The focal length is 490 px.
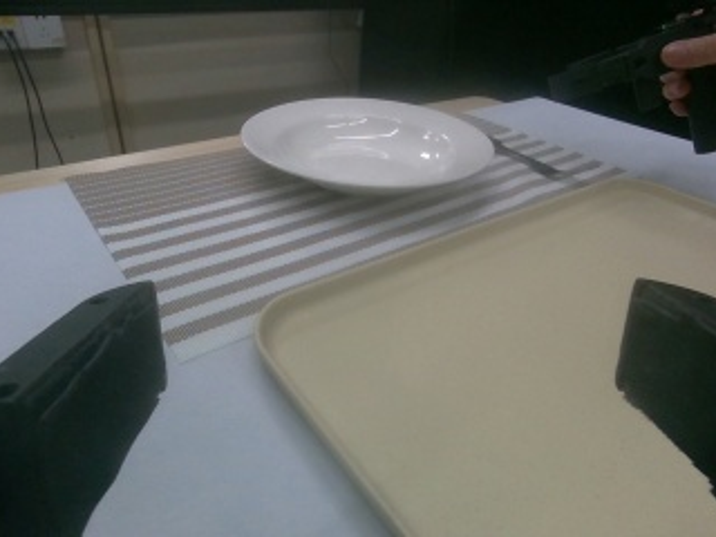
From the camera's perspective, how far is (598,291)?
0.990ft

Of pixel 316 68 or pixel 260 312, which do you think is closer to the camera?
pixel 260 312

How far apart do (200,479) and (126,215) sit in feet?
0.739

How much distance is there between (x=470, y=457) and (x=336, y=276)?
0.399ft

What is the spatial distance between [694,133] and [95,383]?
0.481m

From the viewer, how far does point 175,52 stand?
54.80 inches

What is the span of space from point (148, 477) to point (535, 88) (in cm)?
114.6

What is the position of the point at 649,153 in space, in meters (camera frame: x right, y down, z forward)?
(0.313, -0.124, 0.531)

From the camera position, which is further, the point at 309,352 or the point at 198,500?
the point at 309,352

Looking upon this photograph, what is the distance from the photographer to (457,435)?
0.206 metres

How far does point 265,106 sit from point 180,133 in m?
0.308

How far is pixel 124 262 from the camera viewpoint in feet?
0.967

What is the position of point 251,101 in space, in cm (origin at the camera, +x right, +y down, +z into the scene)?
(-35.6, -55.5, 160.5)

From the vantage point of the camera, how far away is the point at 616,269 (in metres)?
0.324

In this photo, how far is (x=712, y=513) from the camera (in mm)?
186

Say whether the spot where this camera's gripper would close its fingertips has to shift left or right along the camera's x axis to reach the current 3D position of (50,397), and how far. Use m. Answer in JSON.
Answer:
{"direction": "left", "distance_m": 0.043}

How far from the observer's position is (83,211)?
0.344m

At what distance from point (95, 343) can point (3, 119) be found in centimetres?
145.7

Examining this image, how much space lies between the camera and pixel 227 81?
5.004 ft

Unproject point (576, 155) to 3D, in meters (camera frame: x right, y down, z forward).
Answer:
(0.226, -0.117, 0.511)

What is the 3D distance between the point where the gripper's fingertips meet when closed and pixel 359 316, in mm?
153

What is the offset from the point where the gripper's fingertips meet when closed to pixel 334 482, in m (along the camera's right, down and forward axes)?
(-0.015, 0.075, 0.073)

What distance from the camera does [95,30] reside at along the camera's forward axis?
1.237 meters

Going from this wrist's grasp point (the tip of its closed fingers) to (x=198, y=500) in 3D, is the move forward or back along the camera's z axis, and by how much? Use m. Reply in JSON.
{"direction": "forward", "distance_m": 0.062}

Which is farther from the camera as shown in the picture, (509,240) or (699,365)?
(509,240)

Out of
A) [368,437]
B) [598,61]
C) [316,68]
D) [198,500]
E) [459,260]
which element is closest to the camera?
[198,500]

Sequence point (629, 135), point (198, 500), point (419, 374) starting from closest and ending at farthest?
1. point (198, 500)
2. point (419, 374)
3. point (629, 135)
